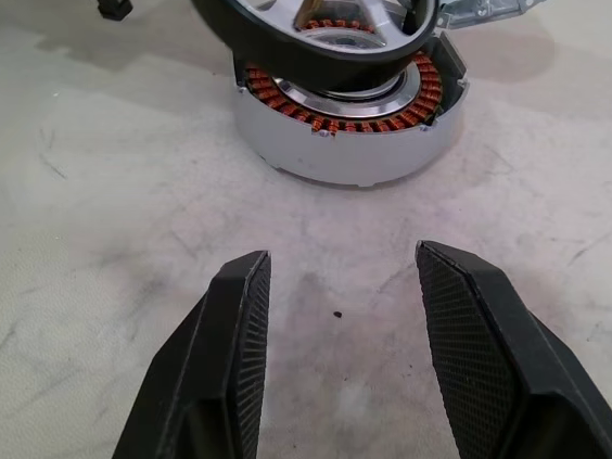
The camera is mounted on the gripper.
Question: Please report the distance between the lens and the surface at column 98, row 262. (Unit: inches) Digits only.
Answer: 5.7

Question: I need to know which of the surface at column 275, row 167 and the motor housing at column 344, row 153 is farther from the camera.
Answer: surface at column 275, row 167

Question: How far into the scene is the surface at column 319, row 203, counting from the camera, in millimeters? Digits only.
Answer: 162

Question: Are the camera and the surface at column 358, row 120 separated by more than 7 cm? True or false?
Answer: True

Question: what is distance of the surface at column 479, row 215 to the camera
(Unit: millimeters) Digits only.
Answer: 163

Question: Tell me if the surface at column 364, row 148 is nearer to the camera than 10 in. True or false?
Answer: True

